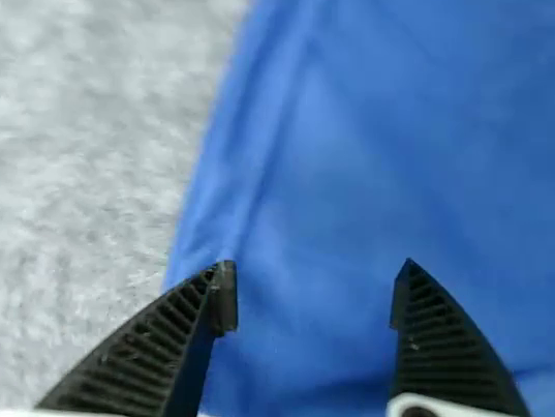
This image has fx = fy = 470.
(1) Depth to pixel (361, 148), please. I need it in millimetres.
Solution: Roughly 147 mm
(2) is the camera less than 87 mm away from pixel (244, 71)
Yes or no?
Solution: No
(3) What's the range from the camera to pixel (525, 161)? I need it in millimetres.
Solution: Roughly 151 mm
(4) Judge whether pixel (144, 245) lies more than 90 mm away from the camera. Yes or no?
Solution: Yes
(5) Find the distance between pixel (443, 103) and the camera. I need it in millimetres.
Solution: Roughly 147 mm
(6) Taking 200 mm as the threshold, is pixel (412, 38) beyond it from the camera? Yes or no?
Solution: No
(7) How far away does pixel (452, 21) sit from the point where this was shot? I need it in millimetres.
Solution: Roughly 141 mm
